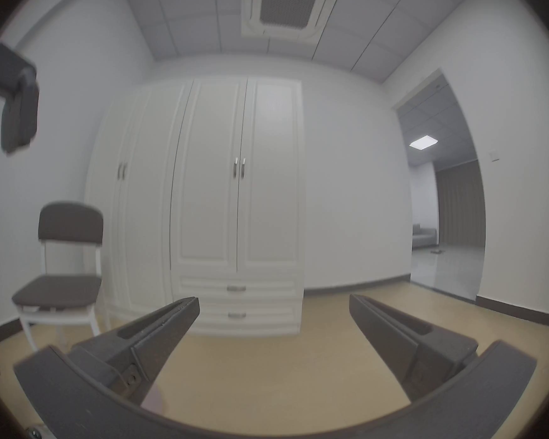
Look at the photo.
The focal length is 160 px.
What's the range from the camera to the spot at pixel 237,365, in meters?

about 0.65 m

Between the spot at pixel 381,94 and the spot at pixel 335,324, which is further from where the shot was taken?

the spot at pixel 381,94

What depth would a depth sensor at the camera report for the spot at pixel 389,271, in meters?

about 1.66 m

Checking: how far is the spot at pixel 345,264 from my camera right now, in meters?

about 1.57 m

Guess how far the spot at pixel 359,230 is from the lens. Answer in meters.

about 1.60 m

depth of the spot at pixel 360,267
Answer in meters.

about 1.60 m

